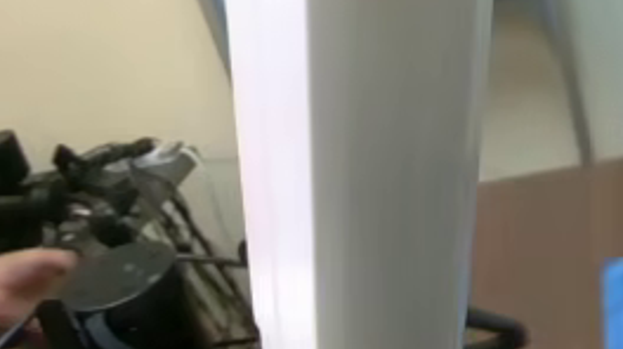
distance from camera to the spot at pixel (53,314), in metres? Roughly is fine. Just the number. 0.39
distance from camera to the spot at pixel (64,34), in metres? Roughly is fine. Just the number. 1.77
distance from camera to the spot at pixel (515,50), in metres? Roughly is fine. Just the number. 1.50
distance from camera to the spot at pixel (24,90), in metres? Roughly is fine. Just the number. 1.85
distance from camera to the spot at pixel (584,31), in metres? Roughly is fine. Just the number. 1.50
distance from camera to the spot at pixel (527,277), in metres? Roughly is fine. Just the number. 0.73
